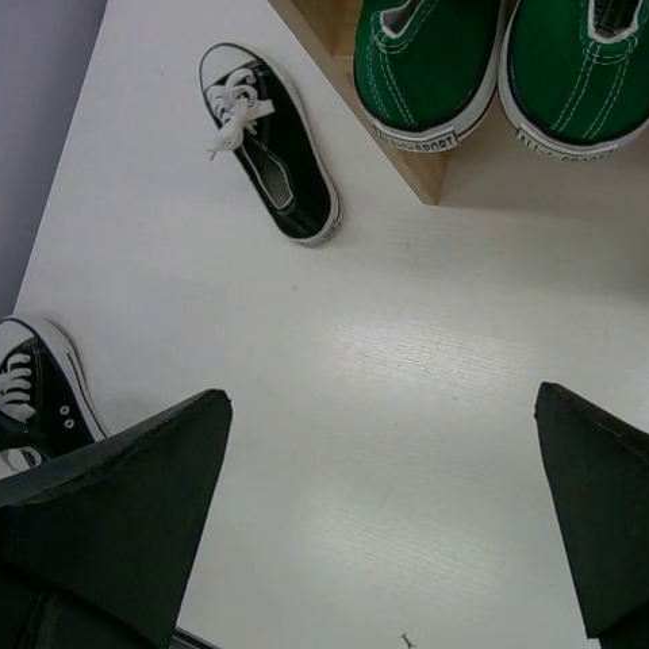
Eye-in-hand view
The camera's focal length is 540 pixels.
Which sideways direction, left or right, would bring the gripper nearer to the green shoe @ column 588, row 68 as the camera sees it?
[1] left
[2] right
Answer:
[2] right
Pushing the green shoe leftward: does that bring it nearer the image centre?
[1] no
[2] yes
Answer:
[2] yes
